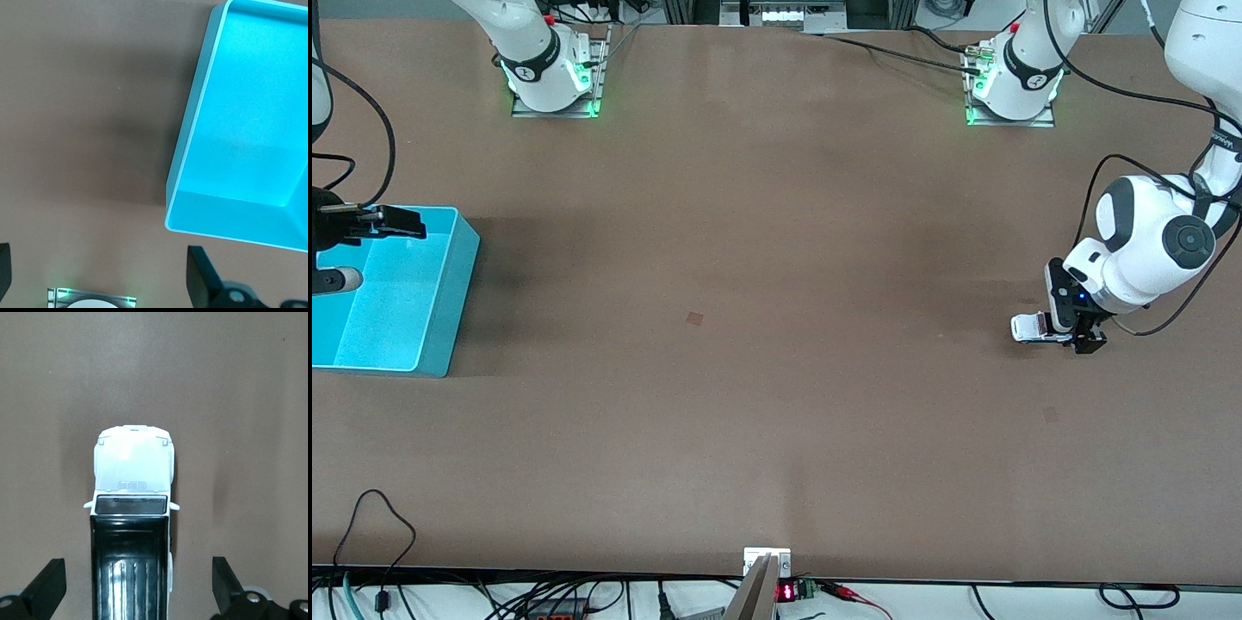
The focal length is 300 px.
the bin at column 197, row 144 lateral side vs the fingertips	right
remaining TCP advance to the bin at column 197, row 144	13 inches
